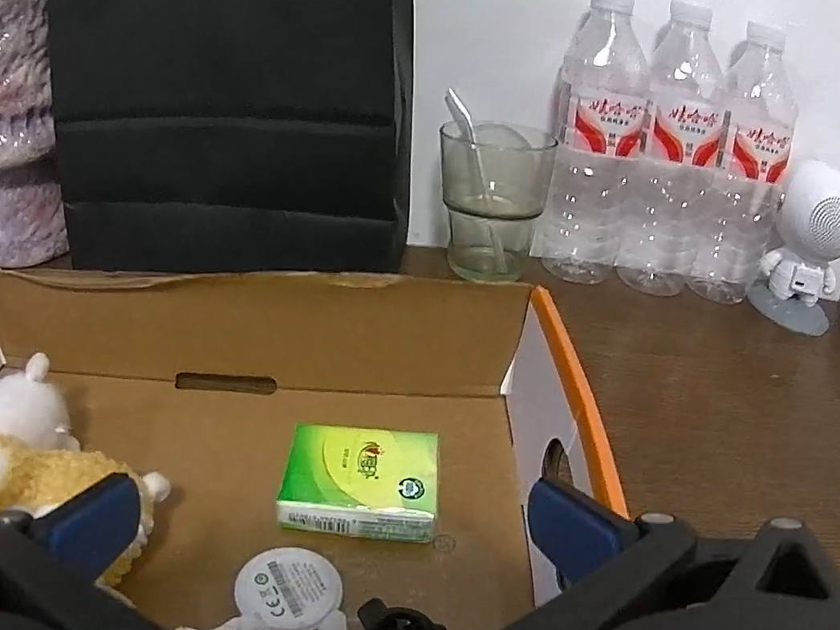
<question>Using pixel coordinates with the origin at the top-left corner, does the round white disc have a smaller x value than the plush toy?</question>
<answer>No</answer>
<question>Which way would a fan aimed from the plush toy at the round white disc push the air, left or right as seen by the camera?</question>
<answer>Right</answer>
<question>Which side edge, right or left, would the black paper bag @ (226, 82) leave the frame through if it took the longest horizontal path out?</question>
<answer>Right</answer>
